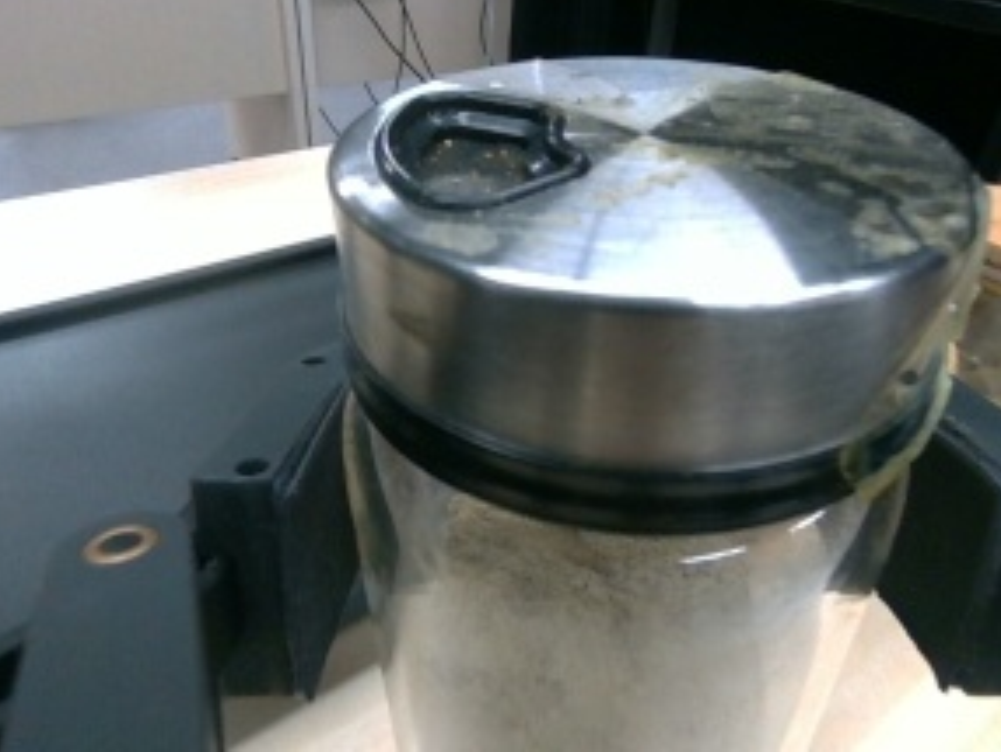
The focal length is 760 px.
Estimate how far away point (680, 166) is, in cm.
6.5
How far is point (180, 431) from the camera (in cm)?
27.2
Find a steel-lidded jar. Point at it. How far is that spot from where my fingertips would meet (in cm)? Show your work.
Where the fingertips would meet: at (603, 383), depth ~ 11.4 cm
Steel-lidded jar: at (659, 243), depth ~ 5.4 cm
Forward = object depth - fingertip depth = 5.4 - 11.4 = -6.0 cm
Right of the fingertips ~ -0.1 cm
Down from the fingertips ~ -1.4 cm
Total distance = sqrt(forward**2 + right**2 + down**2) = sqrt((-6.0)**2 + (-0.1)**2 + (-1.4)**2) = 6.2 cm
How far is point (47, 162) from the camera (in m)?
1.765
